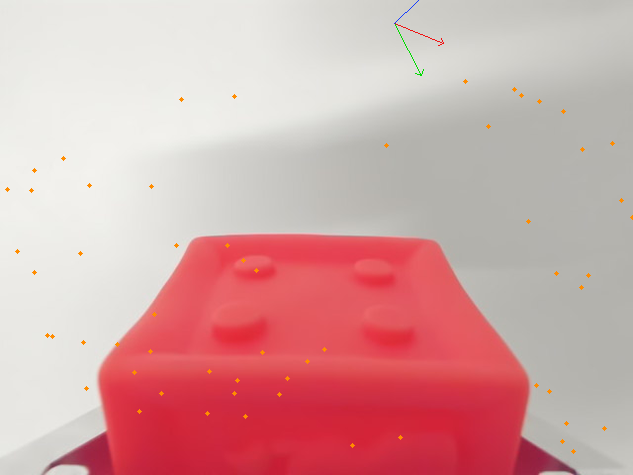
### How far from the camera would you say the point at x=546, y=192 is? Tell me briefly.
Around 191 mm.

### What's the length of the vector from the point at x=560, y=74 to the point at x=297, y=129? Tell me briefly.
approx 95 mm

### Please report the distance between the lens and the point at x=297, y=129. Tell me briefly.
184 mm or so.

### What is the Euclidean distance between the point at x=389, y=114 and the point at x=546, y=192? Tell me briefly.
67 mm

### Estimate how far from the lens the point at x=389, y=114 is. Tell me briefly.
Its depth is about 183 mm.

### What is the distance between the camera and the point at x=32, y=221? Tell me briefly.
About 194 mm.

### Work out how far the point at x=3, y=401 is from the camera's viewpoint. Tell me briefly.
Its depth is about 217 mm.

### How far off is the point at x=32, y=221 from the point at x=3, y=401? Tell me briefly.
roughly 84 mm

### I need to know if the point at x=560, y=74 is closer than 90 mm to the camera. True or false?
False.

